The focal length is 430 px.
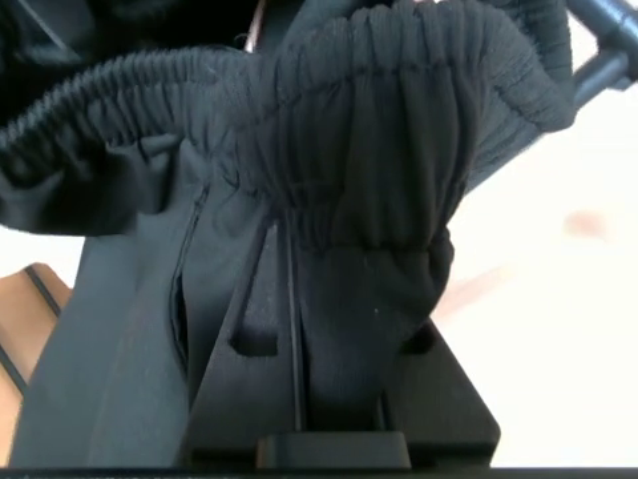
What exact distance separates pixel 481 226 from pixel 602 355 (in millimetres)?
234

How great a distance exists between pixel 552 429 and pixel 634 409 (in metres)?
0.12

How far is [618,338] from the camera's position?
59.7 centimetres

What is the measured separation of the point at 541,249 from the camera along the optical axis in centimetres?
62.5

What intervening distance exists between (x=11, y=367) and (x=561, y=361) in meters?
1.16

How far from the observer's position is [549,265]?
62.5 centimetres

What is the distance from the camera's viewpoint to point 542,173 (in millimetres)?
587

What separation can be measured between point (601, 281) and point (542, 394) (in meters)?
0.21

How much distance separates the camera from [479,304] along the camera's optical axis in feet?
2.33

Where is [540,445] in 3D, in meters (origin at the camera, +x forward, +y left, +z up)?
(0.715, -0.352, -0.329)

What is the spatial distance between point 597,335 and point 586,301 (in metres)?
0.05

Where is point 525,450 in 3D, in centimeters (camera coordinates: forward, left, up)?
(73.2, -33.7, -34.6)

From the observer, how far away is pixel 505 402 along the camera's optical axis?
2.395 ft

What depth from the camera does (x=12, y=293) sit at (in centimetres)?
106.5

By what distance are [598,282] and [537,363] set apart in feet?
0.53

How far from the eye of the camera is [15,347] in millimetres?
1006

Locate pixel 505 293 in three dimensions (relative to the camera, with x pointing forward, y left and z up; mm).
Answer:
(679, -281, -82)

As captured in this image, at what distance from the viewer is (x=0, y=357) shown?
0.98 meters
